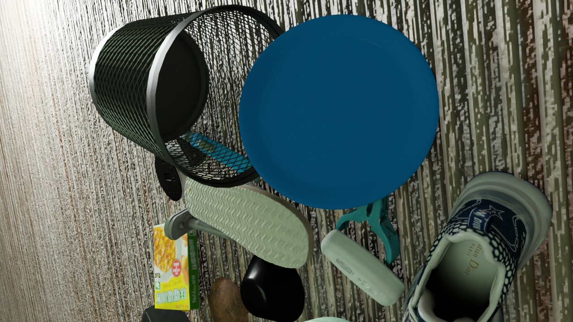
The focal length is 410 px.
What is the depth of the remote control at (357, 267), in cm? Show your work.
Edge pixels: (324, 236), (399, 297)
Physical size parallel to the image plane ≈ 12.0 cm
Size in pixels = √((399 − 324)² + (297 − 236)²) = 97 px
Distance from the camera = focal length × physical size / size in pixels = 410 × 12.0 / 97 = 50.7 cm
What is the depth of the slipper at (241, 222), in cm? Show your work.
Edge pixels: (185, 181), (312, 250)
Physical size parallel to the image plane ≈ 22.9 cm
Size in pixels = √((312 − 185)² + (250 − 181)²) = 145 px
Distance from the camera = focal length × physical size / size in pixels = 410 × 22.9 / 145 = 64.8 cm
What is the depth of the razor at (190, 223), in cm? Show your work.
Edge pixels: (165, 236), (228, 236)
Physical size parallel to the image plane ≈ 10.9 cm
Size in pixels = 228 − 165 = 63 px
Distance from the camera = focal length × physical size / size in pixels = 410 × 10.9 / 63 = 70.9 cm
